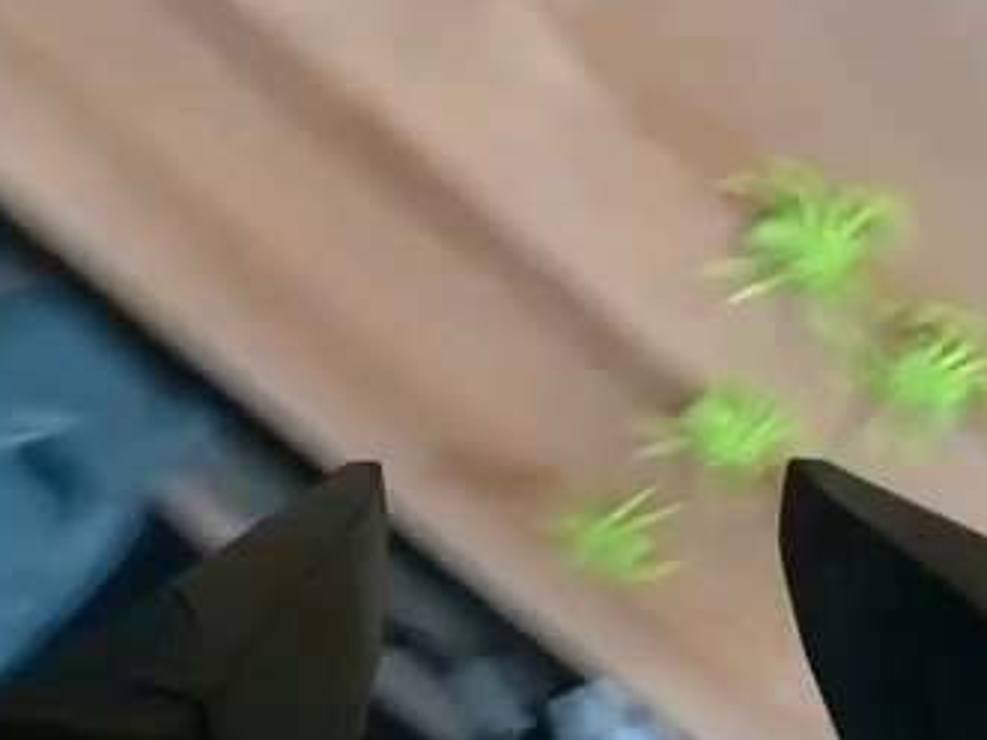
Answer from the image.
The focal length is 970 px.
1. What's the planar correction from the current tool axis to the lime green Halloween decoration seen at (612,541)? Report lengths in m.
Move the gripper 0.013 m to the right and 0.068 m down.
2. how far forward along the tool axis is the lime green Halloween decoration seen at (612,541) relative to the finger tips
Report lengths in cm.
9.7 cm from the fingertips.
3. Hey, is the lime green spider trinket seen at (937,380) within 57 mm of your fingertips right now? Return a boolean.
false
